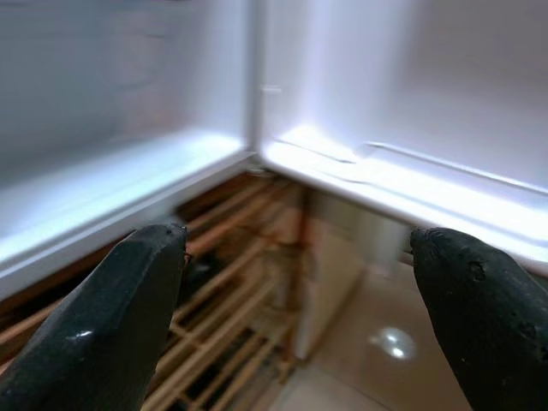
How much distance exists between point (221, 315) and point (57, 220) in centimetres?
29.1

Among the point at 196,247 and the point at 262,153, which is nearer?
the point at 196,247

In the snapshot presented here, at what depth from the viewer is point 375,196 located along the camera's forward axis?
385 mm

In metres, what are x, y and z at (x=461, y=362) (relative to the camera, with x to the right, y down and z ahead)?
(0.042, 0.036, 0.077)

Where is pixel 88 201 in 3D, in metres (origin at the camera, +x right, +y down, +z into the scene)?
(-0.196, 0.002, 0.360)

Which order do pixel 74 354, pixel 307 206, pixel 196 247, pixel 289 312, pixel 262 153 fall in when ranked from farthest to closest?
pixel 289 312
pixel 307 206
pixel 262 153
pixel 196 247
pixel 74 354

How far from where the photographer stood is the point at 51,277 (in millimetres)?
309

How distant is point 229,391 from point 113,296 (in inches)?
26.18

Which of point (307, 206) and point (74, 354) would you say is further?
point (307, 206)

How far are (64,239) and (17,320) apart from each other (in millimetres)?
74

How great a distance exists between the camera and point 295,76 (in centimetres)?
46.3

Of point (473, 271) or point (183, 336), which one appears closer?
point (473, 271)

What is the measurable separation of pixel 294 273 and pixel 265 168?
340 mm

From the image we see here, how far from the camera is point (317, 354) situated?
96.6 cm

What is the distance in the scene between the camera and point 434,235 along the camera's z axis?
87mm

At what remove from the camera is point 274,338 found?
76.3 centimetres

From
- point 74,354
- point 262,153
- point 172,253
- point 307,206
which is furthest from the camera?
point 307,206

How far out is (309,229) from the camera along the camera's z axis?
679 millimetres

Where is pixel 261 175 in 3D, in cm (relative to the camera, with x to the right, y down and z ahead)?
(-1.9, -3.4, 49.0)

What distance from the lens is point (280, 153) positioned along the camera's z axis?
48.0cm

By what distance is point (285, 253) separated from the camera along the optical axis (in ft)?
2.29

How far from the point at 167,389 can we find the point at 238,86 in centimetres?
39.9

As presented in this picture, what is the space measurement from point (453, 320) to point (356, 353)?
1.00 metres
